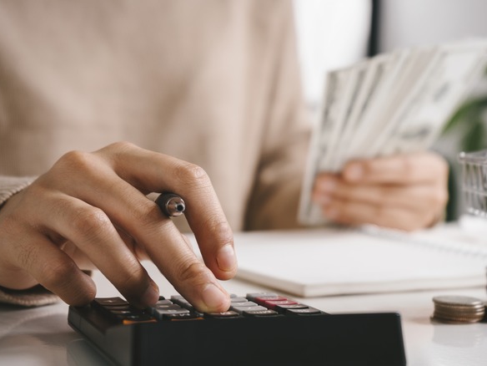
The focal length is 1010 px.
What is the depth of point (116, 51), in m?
0.90
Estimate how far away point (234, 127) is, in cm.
98.8
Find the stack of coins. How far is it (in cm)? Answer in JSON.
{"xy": [458, 309], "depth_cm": 46.7}
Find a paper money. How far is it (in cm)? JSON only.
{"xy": [390, 107], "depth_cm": 76.0}
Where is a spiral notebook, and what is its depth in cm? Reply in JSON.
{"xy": [368, 261], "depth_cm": 62.5}
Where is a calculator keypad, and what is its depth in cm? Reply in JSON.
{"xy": [190, 312], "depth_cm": 40.5}
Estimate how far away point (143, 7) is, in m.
0.92
